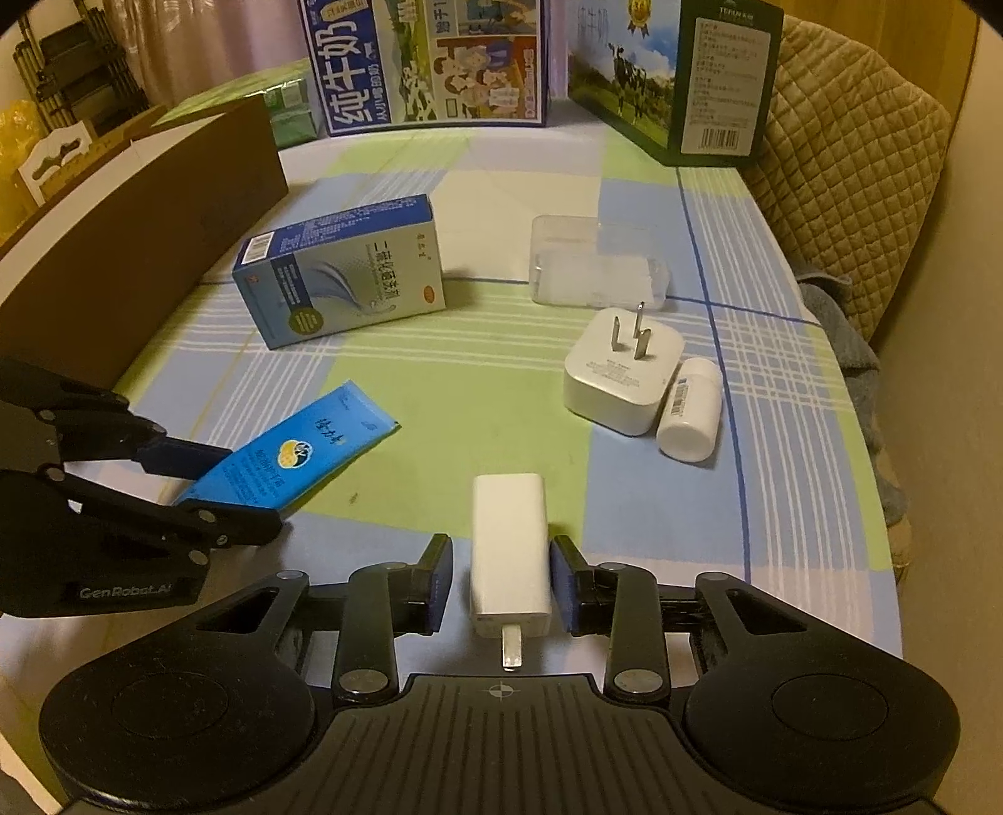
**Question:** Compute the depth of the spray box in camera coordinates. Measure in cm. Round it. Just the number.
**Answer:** 24

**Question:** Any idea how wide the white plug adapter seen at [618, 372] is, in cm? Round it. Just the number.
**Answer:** 5

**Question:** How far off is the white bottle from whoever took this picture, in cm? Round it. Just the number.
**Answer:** 20

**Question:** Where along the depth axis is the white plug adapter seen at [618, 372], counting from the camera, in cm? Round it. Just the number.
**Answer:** 21

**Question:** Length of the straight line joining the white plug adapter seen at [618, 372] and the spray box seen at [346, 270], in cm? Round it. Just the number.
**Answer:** 16

